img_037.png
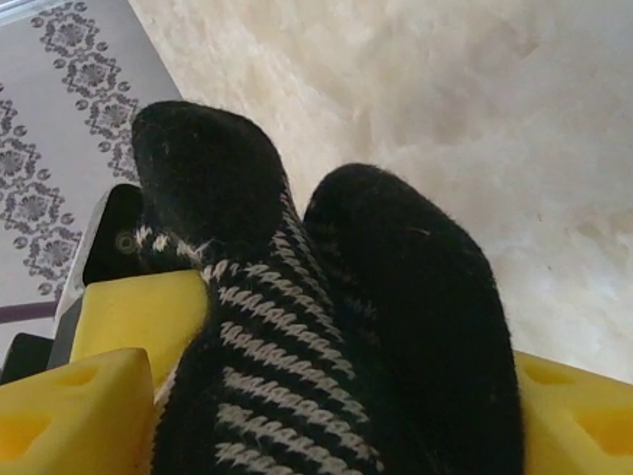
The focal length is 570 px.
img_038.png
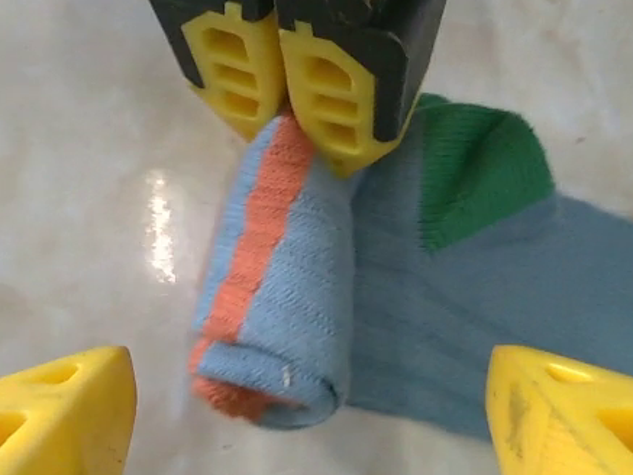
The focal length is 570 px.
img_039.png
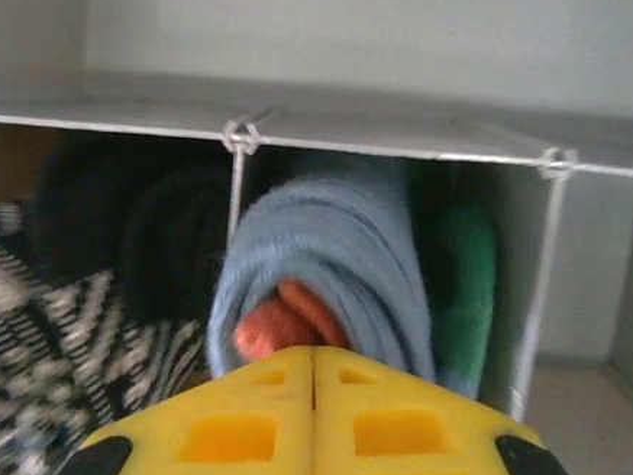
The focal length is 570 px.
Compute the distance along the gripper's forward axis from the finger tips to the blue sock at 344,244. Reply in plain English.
1.0 cm along the approach axis.

